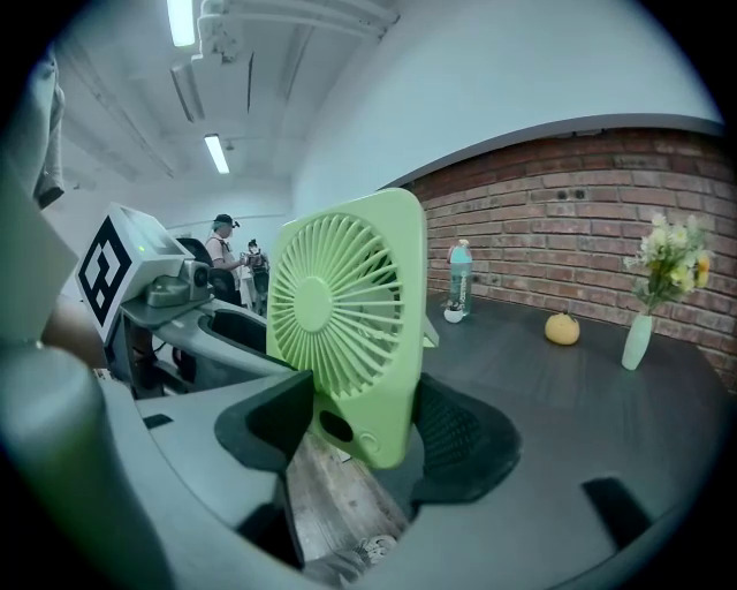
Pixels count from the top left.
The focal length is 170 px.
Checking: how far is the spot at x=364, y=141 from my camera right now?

43.3 inches

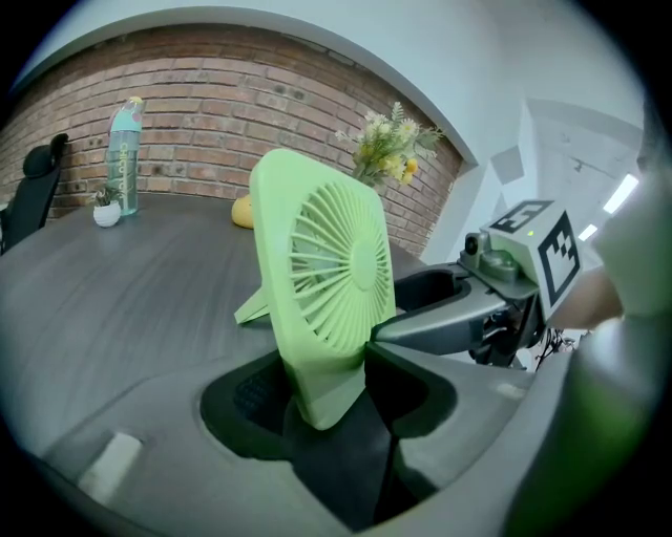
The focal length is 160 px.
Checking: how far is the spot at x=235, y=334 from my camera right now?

4.8 inches

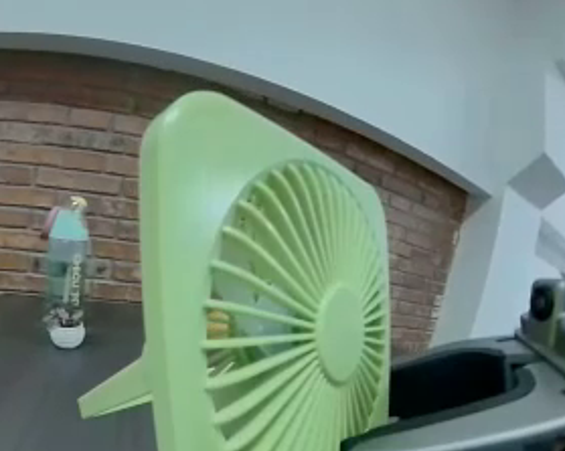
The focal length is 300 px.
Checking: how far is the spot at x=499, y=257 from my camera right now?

48.1 inches

